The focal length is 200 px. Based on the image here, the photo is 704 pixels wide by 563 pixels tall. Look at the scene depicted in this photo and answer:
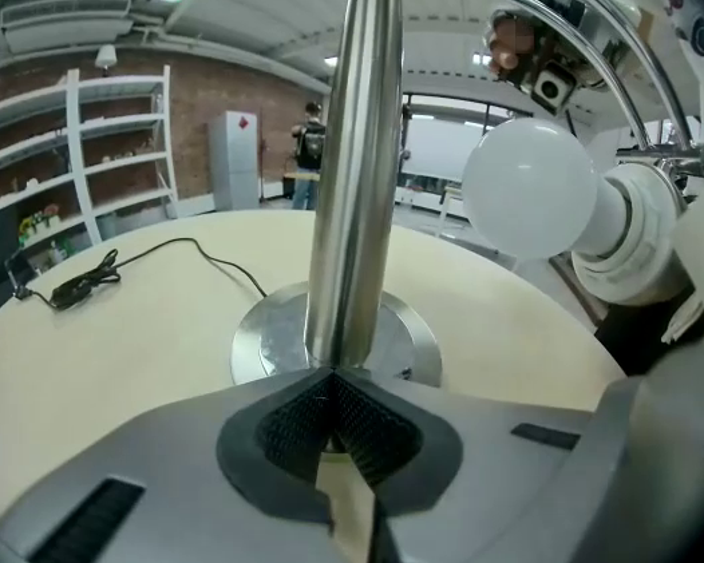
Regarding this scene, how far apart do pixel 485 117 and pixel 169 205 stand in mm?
5746

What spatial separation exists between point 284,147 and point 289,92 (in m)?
1.181

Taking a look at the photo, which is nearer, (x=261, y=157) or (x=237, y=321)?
(x=237, y=321)

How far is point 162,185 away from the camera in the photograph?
1779 millimetres

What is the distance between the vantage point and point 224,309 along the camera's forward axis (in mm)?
179

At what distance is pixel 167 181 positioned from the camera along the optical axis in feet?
6.050

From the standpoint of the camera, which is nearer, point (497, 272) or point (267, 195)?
point (497, 272)

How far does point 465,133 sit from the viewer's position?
10.772 feet

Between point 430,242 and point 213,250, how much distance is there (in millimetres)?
393

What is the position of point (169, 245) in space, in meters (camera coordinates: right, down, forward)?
(-0.319, -0.060, 0.269)

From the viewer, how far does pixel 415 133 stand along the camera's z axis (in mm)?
3709

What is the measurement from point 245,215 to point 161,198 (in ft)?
9.427

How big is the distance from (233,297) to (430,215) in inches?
175.81

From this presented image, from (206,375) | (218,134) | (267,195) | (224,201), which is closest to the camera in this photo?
(206,375)

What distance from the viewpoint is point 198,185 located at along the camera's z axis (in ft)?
7.831

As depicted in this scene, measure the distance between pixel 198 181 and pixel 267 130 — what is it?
1659mm

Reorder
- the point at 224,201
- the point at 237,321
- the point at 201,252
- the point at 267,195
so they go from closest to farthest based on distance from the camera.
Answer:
the point at 237,321, the point at 201,252, the point at 224,201, the point at 267,195

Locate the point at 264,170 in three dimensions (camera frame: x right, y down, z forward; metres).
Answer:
(-1.697, -2.185, 3.387)

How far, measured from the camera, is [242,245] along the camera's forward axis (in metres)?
0.300

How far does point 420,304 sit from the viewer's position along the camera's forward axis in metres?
0.224

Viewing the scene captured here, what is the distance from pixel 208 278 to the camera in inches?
8.46

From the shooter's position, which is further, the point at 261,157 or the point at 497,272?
the point at 261,157

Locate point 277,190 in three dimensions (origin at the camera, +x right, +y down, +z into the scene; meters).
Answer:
(-1.589, -1.974, 3.913)
